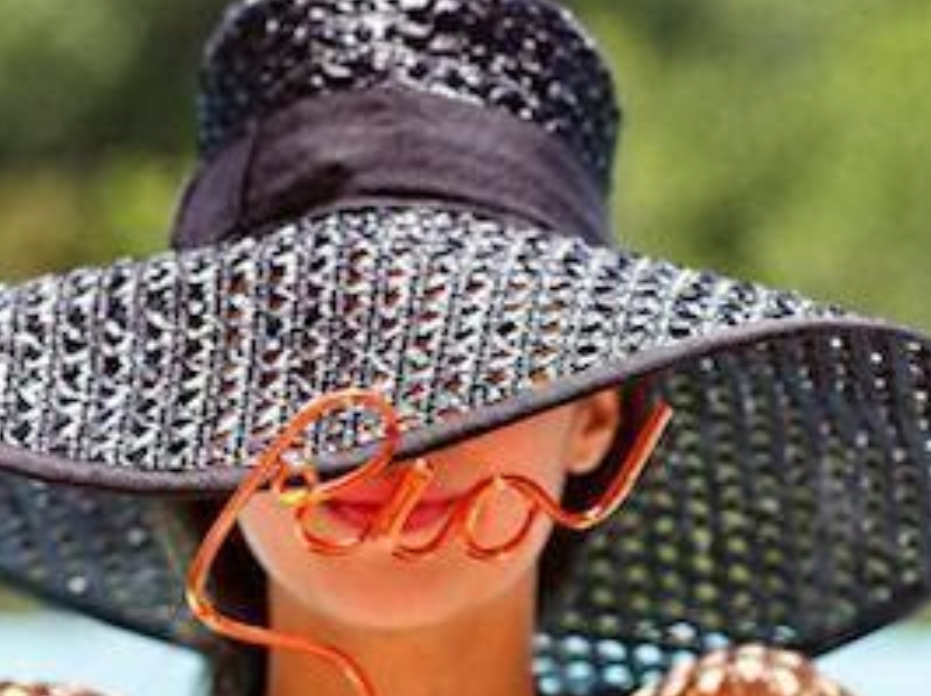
The camera sees the hat crown at a depth of 202 centimeters.
The distance from the orange drinking straw at [390, 522] to the hat crown at [407, 50] is 26 centimeters.
Relative to the camera, the orange drinking straw sits at a depth of 184 centimeters.
